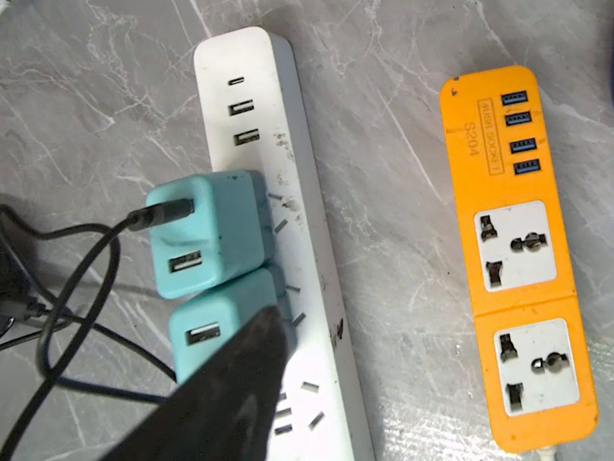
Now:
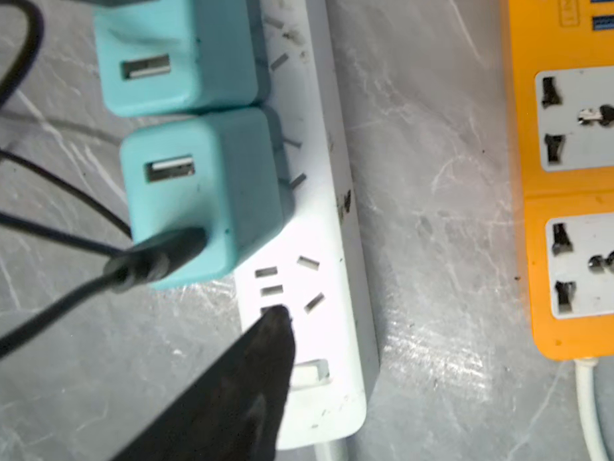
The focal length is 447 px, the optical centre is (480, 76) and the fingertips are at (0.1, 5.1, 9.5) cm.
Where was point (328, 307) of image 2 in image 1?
[328, 423]
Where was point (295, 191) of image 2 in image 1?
[297, 328]
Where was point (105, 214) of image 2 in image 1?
[152, 359]
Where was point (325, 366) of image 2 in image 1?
out of view
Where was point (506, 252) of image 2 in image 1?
[474, 358]
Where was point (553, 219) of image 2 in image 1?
[499, 331]
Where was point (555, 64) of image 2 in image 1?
[488, 205]
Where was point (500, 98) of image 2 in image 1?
[457, 228]
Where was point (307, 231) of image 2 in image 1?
[307, 360]
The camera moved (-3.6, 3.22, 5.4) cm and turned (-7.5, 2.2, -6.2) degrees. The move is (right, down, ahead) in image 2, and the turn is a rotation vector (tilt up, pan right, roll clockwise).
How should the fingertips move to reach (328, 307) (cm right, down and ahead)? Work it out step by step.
Match in image 1: (328, 423)
Lens distortion: small
Corrected for the turn = (328, 423) rotated by (7.5, -2.2, 6.2) degrees = (291, 324)
Parallax in x = 291 − 328 = -37 px
Pixels from centre = 291 − 480 = -189 px
Depth = (focal length × move right − pixels from centre × move ahead) / parallax = (447 × (-3.6) − (-189) × 5.4) / (-37) = (-1609.2 − (-1020.6)) / (-37) = -588.6 / (-37) = 15.9 cm
Right of the camera ≈ -5.4 cm
Down from the camera ≈ 7.7 cm
Offset = (right, down, depth) − fingertips = (-5.4, 7.7, 15.9) − (0.1, 5.1, 9.5) = (-5.5, 2.6, 6.4) cm
Between the fingers? no
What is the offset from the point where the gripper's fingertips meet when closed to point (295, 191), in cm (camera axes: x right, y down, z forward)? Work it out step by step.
Match in image 1: (297, 328)
Lens distortion: small, but non-square pixels can throw off triangulation
Depth by eye ≈ 16.1 cm
Right of the camera ≈ -6.7 cm
Down from the camera ≈ 3.9 cm
Offset = (right, down, depth) − fingertips = (-6.7, 3.9, 16.1) − (0.1, 5.1, 9.5) = (-6.8, -1.2, 6.6) cm
Between the fingers? no
